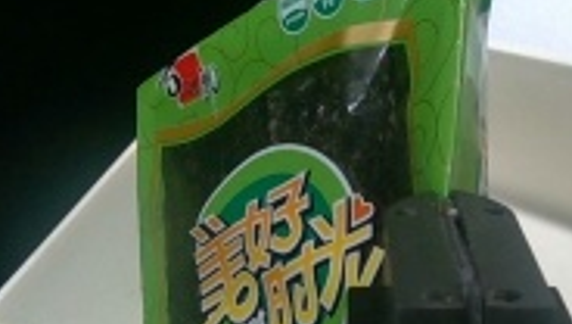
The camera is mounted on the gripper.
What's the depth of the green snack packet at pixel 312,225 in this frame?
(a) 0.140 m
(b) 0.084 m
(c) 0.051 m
a
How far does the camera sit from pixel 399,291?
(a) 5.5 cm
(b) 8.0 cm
b
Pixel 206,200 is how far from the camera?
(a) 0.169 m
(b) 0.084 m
a
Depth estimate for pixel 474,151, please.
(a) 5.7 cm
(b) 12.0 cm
b
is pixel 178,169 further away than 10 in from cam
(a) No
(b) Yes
a
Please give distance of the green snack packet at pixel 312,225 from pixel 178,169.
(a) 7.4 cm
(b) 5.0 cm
b
